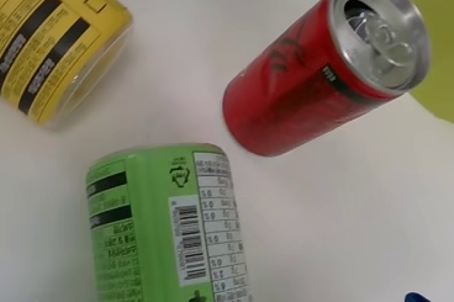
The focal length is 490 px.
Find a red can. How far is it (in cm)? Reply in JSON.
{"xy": [363, 43], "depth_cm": 19.0}
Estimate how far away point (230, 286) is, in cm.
18.8
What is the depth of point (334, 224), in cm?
29.2
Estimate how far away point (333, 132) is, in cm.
30.8
